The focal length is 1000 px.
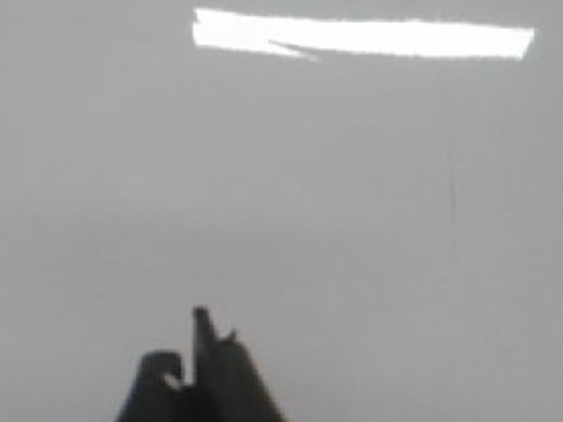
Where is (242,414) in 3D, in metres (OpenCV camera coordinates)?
(-0.004, 0.019, 0.096)

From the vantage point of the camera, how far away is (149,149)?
354 mm

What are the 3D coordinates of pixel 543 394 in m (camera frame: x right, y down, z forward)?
(0.089, 0.063, 0.362)

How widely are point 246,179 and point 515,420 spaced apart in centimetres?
12.4

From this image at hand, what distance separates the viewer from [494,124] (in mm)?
354

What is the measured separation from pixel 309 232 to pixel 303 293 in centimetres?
2.2

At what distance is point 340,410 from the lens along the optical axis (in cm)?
36.2

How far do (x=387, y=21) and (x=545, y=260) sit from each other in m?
0.099

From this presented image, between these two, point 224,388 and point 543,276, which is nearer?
point 224,388

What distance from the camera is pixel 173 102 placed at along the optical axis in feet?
1.156

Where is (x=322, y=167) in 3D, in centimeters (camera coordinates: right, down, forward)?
(1.4, -1.5, 35.5)

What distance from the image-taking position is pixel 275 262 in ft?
1.174

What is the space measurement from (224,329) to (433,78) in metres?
0.115

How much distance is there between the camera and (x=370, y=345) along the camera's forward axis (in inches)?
14.19

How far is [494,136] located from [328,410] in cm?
11.2

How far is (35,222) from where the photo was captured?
0.356m

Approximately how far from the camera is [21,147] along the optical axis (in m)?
0.353

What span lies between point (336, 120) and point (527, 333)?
9.8 cm

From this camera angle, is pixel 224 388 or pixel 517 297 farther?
pixel 517 297

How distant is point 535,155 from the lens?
0.355m
